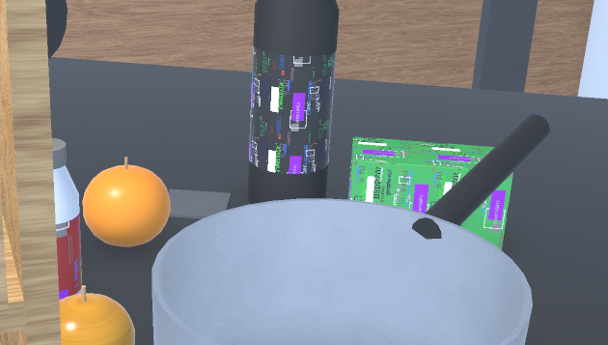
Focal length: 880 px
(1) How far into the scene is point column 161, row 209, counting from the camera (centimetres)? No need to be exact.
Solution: Somewhere near 72 cm.
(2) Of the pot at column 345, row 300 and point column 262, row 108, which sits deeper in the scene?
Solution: point column 262, row 108
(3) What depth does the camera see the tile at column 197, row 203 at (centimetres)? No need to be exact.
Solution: Roughly 82 cm.
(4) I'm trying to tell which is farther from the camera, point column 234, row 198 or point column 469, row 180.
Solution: I think point column 234, row 198.
